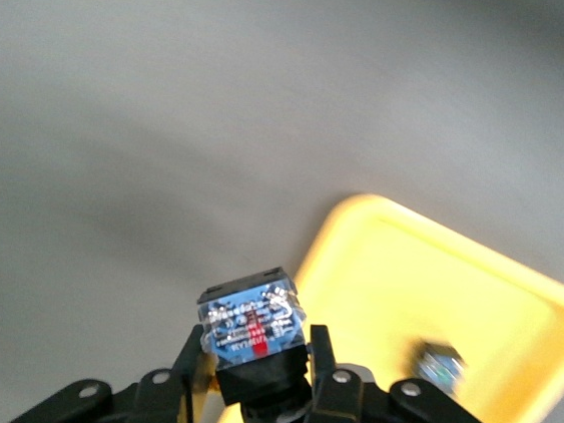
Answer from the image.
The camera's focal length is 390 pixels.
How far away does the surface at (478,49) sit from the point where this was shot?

12.4 inches.

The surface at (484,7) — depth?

12.1 inches.

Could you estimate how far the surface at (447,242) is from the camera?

12.9 inches.

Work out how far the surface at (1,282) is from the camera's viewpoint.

15.0 inches.

